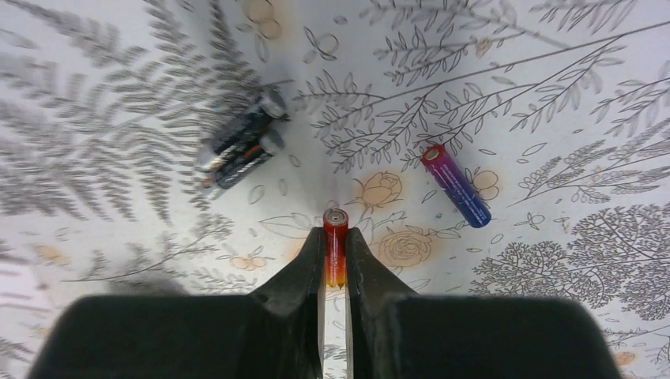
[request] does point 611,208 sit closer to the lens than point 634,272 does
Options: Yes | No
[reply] Yes
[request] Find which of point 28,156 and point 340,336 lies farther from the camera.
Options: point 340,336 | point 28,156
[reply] point 340,336
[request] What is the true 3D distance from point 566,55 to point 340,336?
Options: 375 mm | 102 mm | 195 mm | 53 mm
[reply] 195 mm
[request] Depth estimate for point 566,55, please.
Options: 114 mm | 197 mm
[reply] 114 mm
